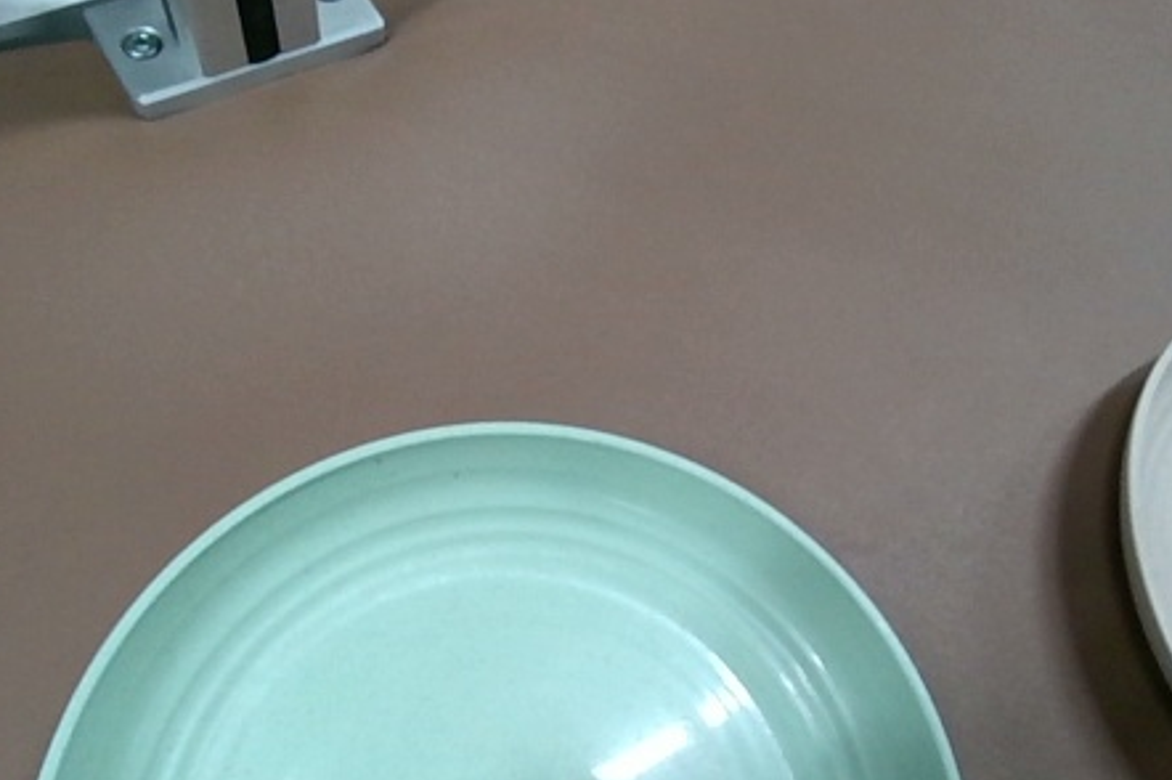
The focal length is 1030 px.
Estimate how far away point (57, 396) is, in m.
0.26
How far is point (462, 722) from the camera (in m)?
0.23
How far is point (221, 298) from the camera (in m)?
0.28
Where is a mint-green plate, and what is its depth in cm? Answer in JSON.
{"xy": [452, 624], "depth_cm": 24.2}
